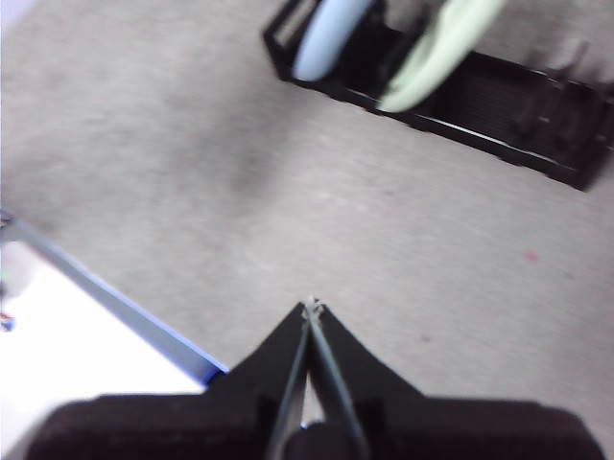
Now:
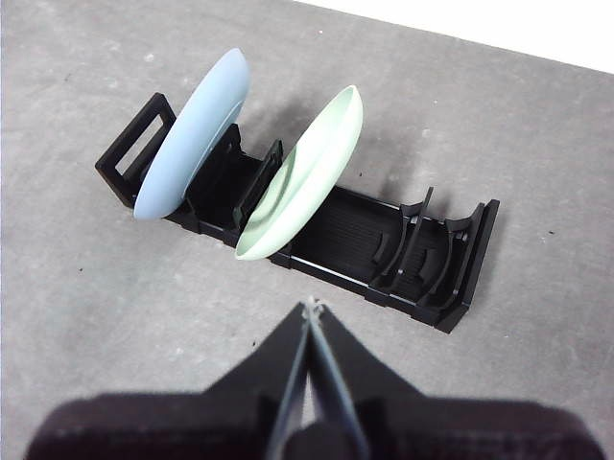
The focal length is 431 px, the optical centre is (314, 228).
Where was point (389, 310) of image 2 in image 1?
[525, 170]
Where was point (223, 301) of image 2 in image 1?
[363, 158]
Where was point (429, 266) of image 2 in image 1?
[572, 128]
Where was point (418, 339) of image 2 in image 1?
[552, 197]
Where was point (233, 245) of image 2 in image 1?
[374, 111]
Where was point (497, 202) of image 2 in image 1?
out of view
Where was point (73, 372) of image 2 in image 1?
[242, 206]
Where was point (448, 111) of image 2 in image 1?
out of view
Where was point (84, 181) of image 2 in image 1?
[245, 58]
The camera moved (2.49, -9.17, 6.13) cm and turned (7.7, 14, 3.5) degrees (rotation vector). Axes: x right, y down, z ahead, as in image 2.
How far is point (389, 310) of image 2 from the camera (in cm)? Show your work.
Same point in image 1: (525, 170)
Lens distortion: small
With the camera's turn undone = (525, 170) rotated by (-7.7, -14, -3.5) degrees = (403, 222)
Parallax in y = 222 − 310 = -88 px
Pixels from centre = 222 − 228 = -6 px
Depth = (focal length × move down − pixels from centre × move ahead) / parallax = (431 × (-9.17) − (-6) × 6.13) / (-88) = (-3952.27 − (-36.78)) / (-88) = -3915.49 / (-88) = 44.5 cm
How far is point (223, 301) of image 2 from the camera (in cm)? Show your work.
Same point in image 1: (363, 158)
Lens distortion: small
With the camera's turn undone = (363, 158) rotated by (-7.7, -14, -3.5) degrees = (255, 217)
Parallax in y = 217 − 301 = -84 px
Pixels from centre = 217 − 228 = -11 px
Depth = (focal length × move down − pixels from centre × move ahead) / parallax = (431 × (-9.17) − (-11) × 6.13) / (-84) = (-3952.27 − (-67.43)) / (-84) = -3884.84 / (-84) = 46.2 cm
